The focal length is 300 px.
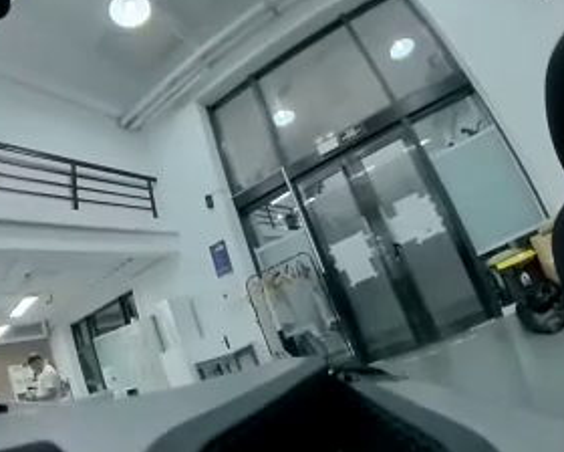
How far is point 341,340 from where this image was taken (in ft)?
11.42

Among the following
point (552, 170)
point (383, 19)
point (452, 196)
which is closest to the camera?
point (552, 170)

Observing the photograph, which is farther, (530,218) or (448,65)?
(448,65)

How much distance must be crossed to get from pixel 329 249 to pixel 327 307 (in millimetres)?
708

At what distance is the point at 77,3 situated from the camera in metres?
3.45

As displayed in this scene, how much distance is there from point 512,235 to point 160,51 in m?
6.00

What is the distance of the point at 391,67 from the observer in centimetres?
343.9

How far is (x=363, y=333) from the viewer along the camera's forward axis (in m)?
3.40

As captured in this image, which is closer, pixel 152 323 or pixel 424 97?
pixel 424 97

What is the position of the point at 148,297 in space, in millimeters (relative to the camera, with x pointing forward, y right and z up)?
(4873, -2212, -1176)

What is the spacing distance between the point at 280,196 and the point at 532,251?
3.04 m

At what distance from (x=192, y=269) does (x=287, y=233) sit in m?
1.51

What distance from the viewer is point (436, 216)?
3.05 m

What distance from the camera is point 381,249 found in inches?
131.61

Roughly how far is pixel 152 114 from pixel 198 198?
1.83 m

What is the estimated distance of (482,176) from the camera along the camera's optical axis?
2820mm

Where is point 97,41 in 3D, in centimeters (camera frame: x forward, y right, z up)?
(417.4, -308.6, 290.2)

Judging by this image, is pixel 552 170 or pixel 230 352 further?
pixel 230 352

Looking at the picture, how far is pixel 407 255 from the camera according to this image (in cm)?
319.0

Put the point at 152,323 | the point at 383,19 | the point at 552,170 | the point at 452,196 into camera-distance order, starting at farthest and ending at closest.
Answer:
1. the point at 152,323
2. the point at 383,19
3. the point at 452,196
4. the point at 552,170

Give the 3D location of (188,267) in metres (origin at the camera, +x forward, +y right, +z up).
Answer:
(4.436, -1.374, -0.605)

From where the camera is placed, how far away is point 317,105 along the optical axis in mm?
3940

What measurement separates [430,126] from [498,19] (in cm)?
151.1
